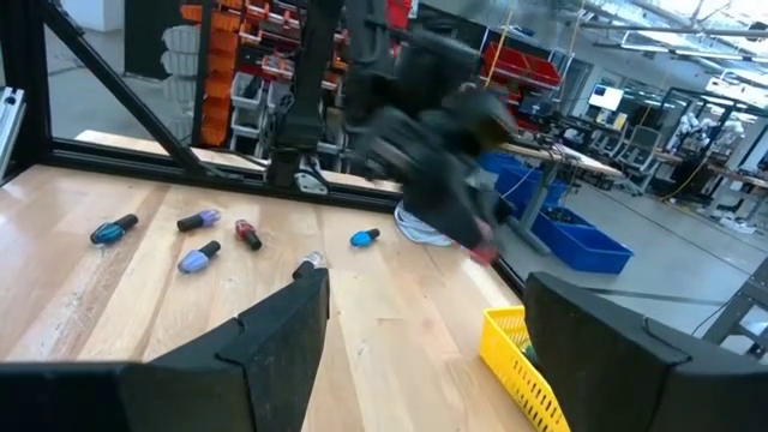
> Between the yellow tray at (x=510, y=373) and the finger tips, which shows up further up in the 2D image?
the finger tips
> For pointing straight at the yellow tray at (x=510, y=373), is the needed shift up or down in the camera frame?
down
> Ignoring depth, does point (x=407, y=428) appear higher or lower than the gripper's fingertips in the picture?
lower
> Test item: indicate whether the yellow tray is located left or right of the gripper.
right
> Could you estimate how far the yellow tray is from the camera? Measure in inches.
16.0 in
